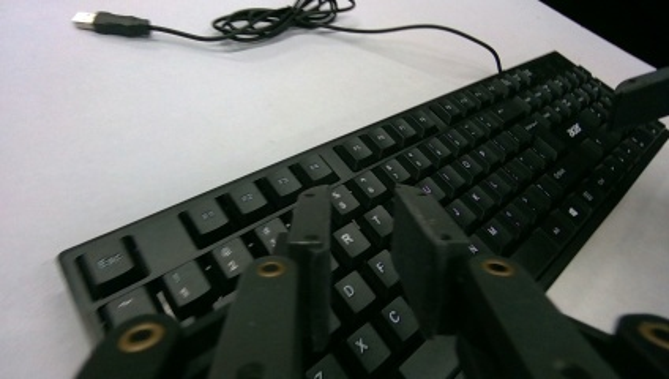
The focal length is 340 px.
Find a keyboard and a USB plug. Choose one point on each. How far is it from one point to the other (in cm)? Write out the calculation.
Keyboard: at (507, 147), depth ≈ 22.1 cm
USB plug: at (104, 22), depth ≈ 22.7 cm
Offset across the image ≈ 27.9 cm
Depth offset = 22.7 − 22.1 = 0.6 cm
Distance = √(offset across the image² + depth offset²) = √(27.9² + 0.6²) = 27.9 cm
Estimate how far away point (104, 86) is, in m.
0.20
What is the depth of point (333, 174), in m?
0.17
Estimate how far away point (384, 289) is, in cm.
14.3
